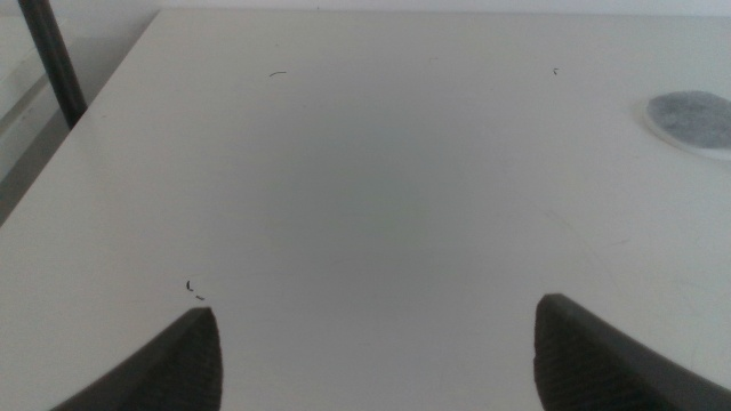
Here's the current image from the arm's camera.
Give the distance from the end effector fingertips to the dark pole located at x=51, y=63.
38 cm
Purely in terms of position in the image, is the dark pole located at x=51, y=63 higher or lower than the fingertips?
higher
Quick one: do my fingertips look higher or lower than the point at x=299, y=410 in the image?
higher
